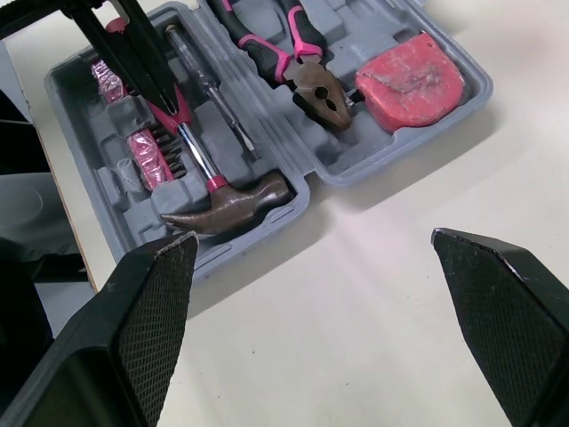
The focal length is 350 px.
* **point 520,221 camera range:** 19.2 centimeters
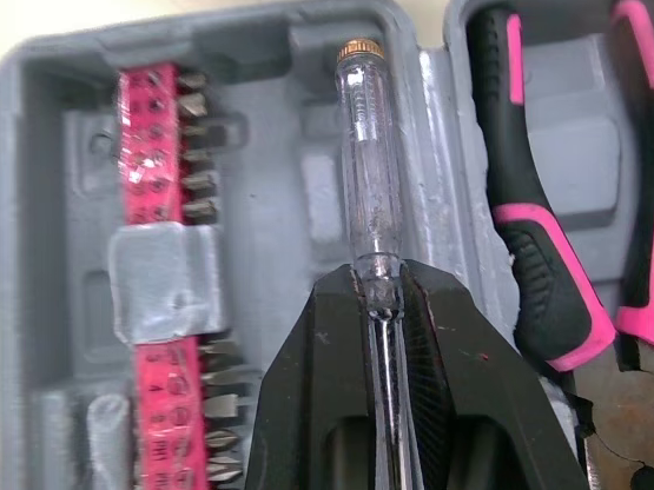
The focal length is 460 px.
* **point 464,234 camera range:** 11.7 centimeters
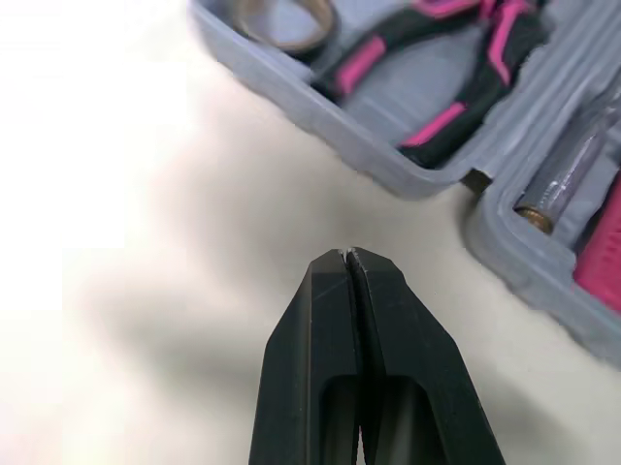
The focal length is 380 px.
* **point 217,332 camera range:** 11.1 centimeters
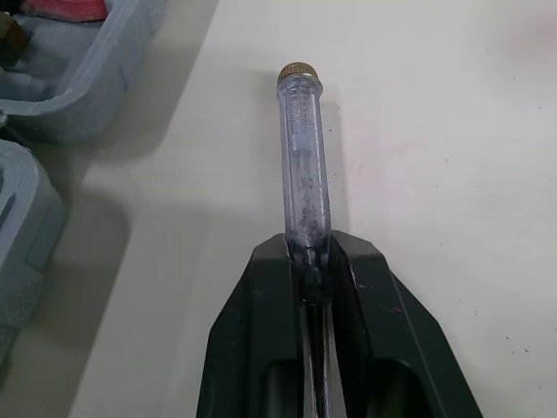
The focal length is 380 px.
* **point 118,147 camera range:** 11.8 centimeters
